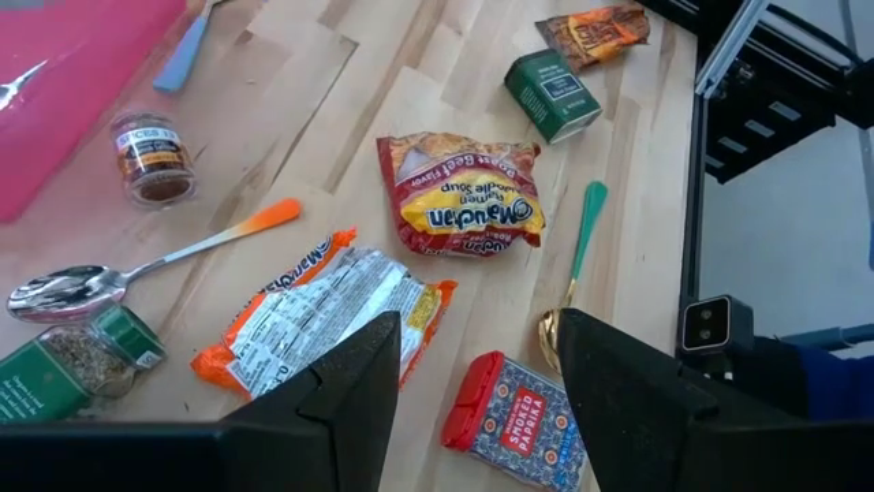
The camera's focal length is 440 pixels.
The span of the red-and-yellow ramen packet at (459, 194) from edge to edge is 11.5 cm.
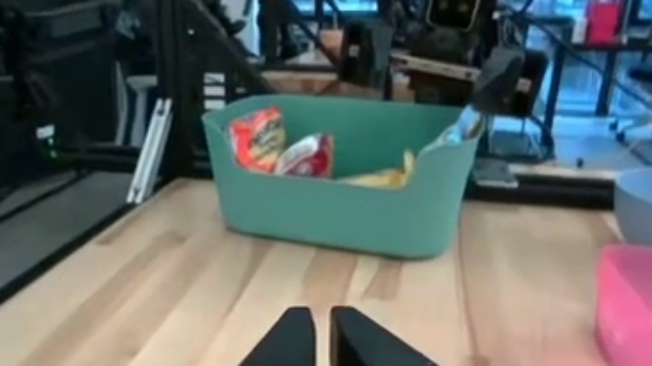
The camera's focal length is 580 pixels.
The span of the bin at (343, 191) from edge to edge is 25.2 cm.
